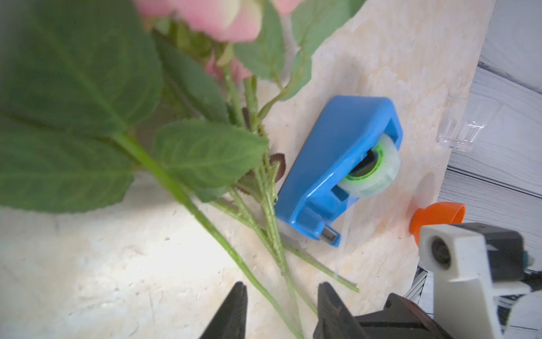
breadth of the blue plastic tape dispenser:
2.7 inches
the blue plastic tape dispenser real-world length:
4.4 inches
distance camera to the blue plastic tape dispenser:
5.5 inches
